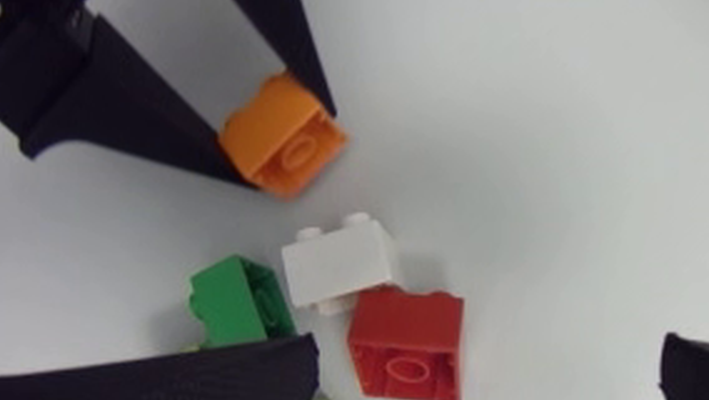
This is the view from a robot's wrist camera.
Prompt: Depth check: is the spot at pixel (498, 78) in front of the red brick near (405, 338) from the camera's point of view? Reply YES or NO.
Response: NO

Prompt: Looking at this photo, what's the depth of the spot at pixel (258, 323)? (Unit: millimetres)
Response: roughly 170 mm

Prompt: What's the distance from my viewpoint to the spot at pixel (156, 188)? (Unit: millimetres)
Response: roughly 231 mm

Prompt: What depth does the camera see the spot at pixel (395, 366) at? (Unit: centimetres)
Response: roughly 16.8 cm

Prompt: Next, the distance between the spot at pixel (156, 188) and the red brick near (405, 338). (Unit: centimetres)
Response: roughly 13.2 cm

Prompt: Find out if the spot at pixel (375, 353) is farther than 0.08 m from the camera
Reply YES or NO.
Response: YES

